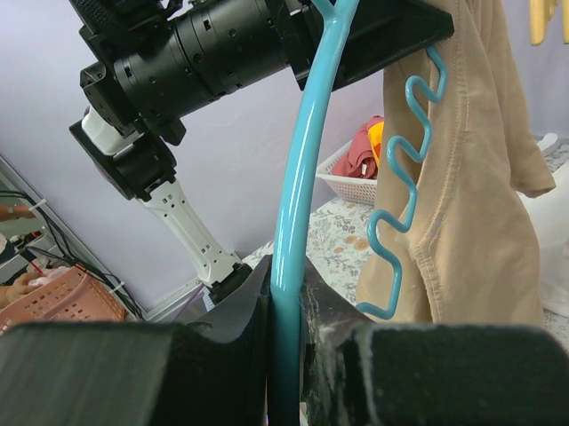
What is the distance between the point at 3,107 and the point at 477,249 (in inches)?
33.72

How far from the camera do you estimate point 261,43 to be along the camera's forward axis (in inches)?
8.12

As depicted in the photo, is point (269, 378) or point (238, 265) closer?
point (269, 378)

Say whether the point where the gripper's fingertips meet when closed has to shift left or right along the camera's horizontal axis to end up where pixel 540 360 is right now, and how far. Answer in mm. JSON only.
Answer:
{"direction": "right", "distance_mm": 24}

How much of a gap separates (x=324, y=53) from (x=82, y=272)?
90.0cm

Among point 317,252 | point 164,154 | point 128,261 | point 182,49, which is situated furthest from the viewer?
point 128,261

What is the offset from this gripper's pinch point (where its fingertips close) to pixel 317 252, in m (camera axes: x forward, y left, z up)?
(0.660, -0.071, -0.064)

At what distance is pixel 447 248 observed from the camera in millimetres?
264

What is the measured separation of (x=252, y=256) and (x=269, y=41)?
29.47 inches

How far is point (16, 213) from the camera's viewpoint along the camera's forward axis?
0.730 meters

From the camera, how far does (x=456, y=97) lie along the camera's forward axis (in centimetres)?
22.9

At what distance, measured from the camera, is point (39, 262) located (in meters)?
0.774

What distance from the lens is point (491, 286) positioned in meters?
0.289

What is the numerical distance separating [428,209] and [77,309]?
859mm

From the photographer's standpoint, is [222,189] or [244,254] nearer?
[222,189]

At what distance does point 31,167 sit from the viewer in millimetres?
730

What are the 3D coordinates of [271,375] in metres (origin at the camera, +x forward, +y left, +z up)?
(0.096, 0.004, -0.044)

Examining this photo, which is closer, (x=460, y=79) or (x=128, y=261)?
(x=460, y=79)

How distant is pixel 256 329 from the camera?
79 millimetres

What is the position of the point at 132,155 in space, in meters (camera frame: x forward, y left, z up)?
(0.488, 0.219, 0.086)

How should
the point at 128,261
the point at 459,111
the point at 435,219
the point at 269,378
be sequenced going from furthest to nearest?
the point at 128,261 > the point at 435,219 > the point at 459,111 > the point at 269,378

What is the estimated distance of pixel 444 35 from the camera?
0.702 feet

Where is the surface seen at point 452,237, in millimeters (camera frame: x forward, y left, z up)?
(263, -125, -16)

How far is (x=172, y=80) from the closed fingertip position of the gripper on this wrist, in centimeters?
14.5

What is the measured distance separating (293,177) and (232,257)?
520 mm

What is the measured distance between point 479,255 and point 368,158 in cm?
62.2

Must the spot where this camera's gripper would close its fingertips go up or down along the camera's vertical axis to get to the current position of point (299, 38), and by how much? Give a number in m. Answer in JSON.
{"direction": "up", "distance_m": 0.119}
